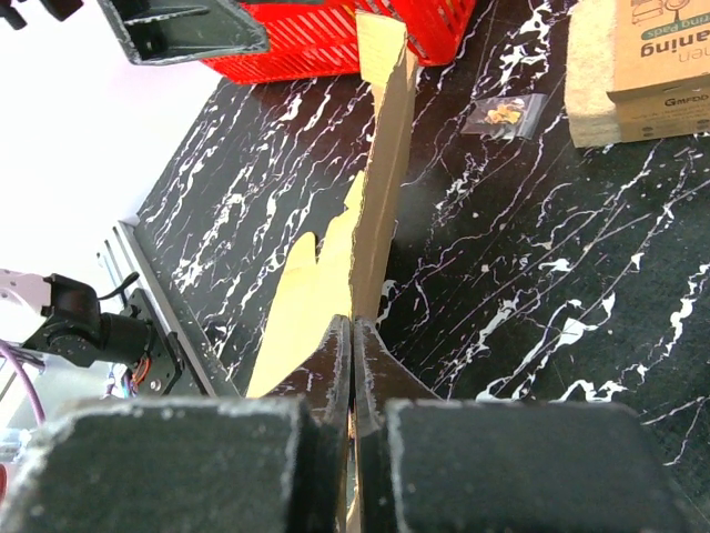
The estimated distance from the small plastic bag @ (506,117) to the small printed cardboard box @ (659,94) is 12.8 cm.
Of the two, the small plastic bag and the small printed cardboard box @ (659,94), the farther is the small plastic bag.
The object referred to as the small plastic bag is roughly 5.9 cm long.
